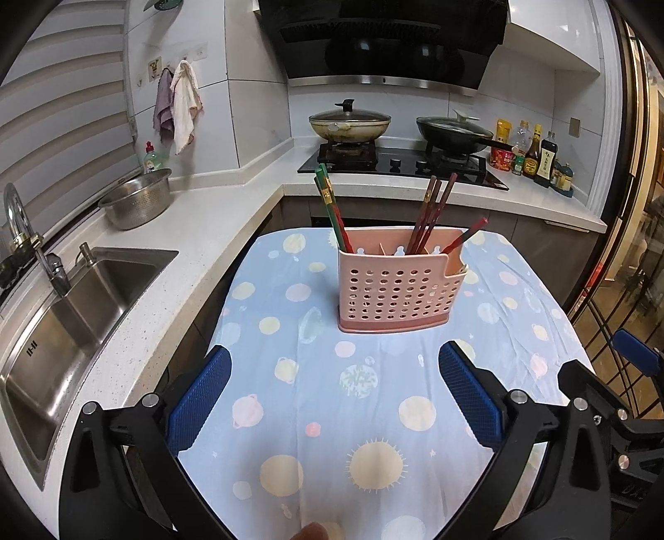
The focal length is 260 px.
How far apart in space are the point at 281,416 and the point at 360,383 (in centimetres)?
11.2

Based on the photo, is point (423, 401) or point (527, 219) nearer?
point (423, 401)

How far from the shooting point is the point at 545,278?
808 millimetres

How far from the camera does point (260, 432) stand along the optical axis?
0.259 metres

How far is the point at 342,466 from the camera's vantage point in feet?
0.745

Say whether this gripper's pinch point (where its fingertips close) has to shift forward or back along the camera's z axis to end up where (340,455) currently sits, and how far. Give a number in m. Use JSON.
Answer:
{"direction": "forward", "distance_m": 0.108}

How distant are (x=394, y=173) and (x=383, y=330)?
0.585m

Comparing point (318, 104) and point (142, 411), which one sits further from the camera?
point (318, 104)

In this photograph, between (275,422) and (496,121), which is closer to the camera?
(275,422)

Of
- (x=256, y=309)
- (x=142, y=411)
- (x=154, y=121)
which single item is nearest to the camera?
(x=142, y=411)

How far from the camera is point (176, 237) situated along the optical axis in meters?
0.519

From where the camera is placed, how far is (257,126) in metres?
0.808

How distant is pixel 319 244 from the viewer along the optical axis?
0.559m

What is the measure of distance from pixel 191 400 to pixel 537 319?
53.9 centimetres

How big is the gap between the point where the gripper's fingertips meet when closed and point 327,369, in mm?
225

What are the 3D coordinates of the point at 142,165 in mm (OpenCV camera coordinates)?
(-750, -411, 734)

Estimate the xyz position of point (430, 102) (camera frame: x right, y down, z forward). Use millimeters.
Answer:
(469, -801, 971)

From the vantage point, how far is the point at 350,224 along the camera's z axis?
811 mm

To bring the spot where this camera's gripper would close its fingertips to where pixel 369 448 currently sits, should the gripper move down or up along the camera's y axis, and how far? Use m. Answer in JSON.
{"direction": "down", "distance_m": 0.174}

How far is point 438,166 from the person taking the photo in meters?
0.856

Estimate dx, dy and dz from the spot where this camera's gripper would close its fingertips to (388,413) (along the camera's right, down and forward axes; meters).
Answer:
(0.070, 0.145, 0.147)

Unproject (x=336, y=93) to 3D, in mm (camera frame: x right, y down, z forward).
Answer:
(16, -849, 1019)

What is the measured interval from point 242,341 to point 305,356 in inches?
4.02

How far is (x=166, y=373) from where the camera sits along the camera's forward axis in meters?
0.302

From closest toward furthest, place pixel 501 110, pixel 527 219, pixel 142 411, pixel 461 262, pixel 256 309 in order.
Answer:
pixel 142 411 < pixel 461 262 < pixel 256 309 < pixel 527 219 < pixel 501 110

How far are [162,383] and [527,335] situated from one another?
1.977 ft

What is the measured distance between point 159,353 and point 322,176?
321 millimetres
